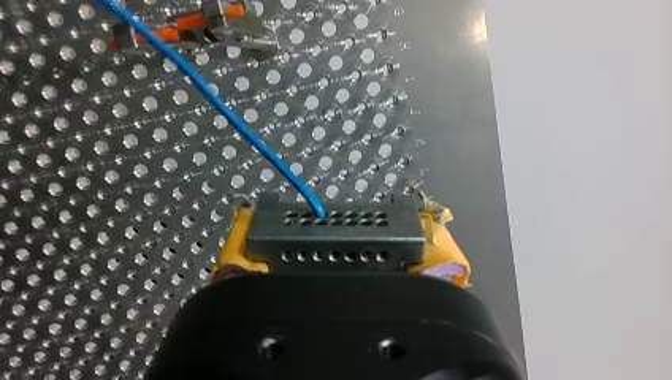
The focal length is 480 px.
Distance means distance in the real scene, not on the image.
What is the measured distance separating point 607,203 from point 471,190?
0.110 metres

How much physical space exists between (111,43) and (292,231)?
25.4 centimetres

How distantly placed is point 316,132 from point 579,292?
246mm

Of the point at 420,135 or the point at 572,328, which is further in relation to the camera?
the point at 572,328

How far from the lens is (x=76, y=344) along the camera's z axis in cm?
35.7

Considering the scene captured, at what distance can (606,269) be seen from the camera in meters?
0.379

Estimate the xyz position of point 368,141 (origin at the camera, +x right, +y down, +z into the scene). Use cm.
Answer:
(2.2, -4.3, 33.5)

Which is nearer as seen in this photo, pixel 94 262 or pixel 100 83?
pixel 100 83

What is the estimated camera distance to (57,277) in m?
0.344

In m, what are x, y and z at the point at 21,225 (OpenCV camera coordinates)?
(-0.218, 0.015, 0.330)

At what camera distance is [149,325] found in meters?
0.353

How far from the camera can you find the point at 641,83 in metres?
0.338

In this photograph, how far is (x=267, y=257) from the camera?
11.1 centimetres

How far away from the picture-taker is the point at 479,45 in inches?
12.44

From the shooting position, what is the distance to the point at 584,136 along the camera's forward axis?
0.348 metres

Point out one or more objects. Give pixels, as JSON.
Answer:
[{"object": "blue cable", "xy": [214, 103]}]

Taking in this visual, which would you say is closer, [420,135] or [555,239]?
[420,135]

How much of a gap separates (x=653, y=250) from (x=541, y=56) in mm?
183
